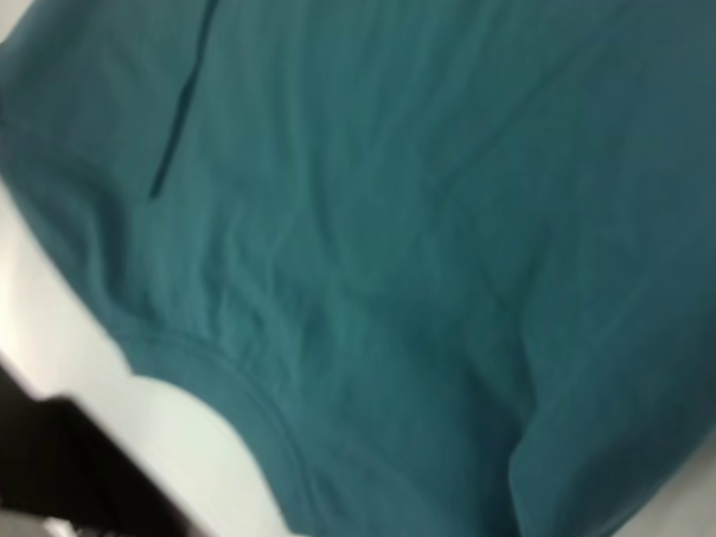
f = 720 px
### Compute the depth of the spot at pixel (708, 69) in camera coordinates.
approximately 21.5 centimeters

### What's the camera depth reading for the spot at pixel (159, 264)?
approximately 39.4 centimeters

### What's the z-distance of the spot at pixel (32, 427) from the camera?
approximately 68.3 centimeters

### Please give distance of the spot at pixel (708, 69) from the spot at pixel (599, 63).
approximately 3.5 centimeters

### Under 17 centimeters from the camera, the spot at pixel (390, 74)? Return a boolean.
false

